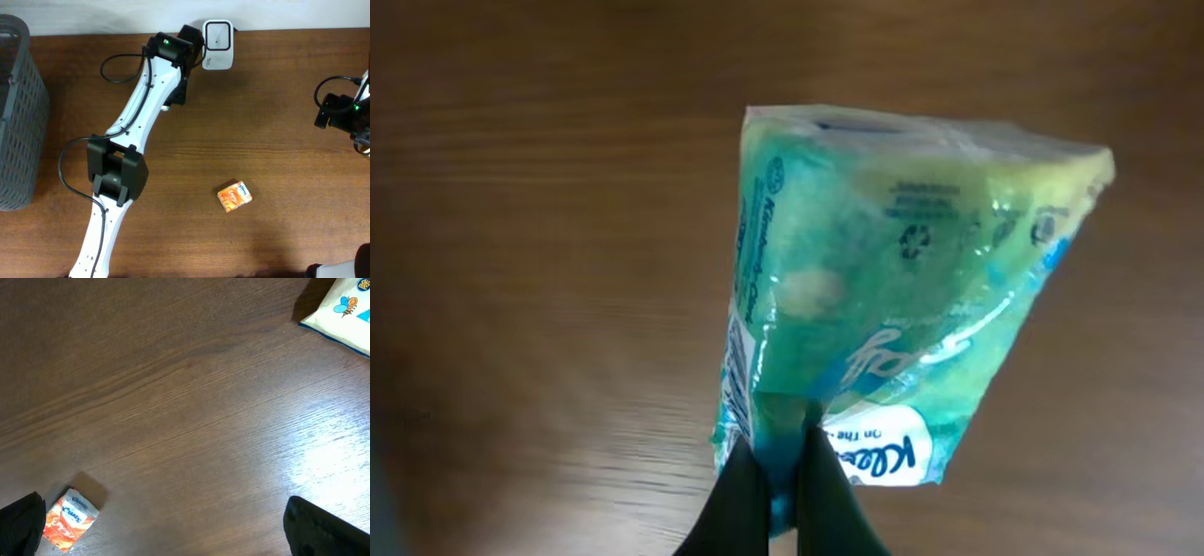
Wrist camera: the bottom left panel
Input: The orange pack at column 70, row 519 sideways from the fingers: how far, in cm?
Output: 12.7cm to the left.
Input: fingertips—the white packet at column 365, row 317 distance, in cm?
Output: About 27.4cm.
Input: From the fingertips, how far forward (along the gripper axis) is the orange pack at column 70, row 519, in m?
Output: About 0.175m.
